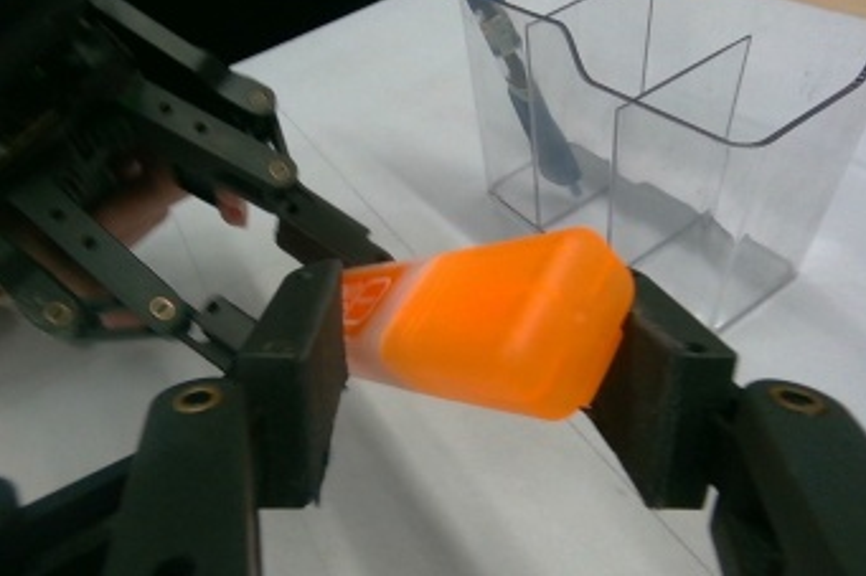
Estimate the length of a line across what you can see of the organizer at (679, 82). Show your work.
Actual span: about 13.8 cm
Edges: (462, 1), (841, 174)
Span in pixels = sqrt((841 - 462)^2 + (174 - 1)^2) = 417 px
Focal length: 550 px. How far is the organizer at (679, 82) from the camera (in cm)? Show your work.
Depth = focal length * actual span / span in pixels = 550 * 13.8 / 417 = 18.2 cm
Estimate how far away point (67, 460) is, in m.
0.22
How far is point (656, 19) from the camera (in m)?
0.21
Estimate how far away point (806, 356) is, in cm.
18.4
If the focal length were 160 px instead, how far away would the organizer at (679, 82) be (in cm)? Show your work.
Depth = focal length * actual span / span in pixels = 160 * 13.8 / 417 = 5.3 cm
